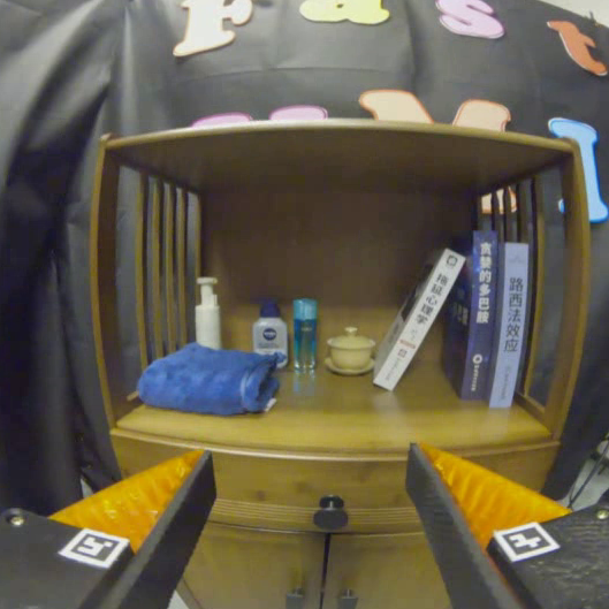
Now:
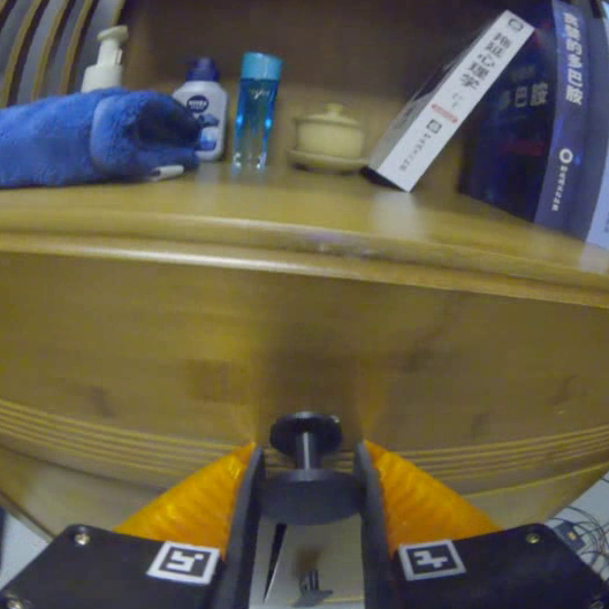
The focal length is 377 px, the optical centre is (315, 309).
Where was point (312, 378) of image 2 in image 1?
[333, 489]
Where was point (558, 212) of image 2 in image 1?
[476, 391]
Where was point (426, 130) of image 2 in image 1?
[398, 356]
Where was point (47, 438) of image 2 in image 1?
[230, 515]
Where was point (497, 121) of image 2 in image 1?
[453, 322]
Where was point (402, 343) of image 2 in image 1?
[360, 478]
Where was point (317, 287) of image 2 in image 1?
[331, 465]
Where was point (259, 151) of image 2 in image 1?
[310, 362]
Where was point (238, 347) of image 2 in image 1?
[310, 481]
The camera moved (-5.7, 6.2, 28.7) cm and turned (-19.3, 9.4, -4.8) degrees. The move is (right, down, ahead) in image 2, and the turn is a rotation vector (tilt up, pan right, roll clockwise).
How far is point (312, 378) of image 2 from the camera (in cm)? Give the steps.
Same point in image 1: (333, 489)
Lens distortion: too large to triangulate
Estimated depth ≈ 12.7 cm
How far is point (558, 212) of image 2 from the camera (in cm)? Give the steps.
Same point in image 1: (476, 391)
Lens distortion: too large to triangulate
Estimated depth ≈ 24.4 cm
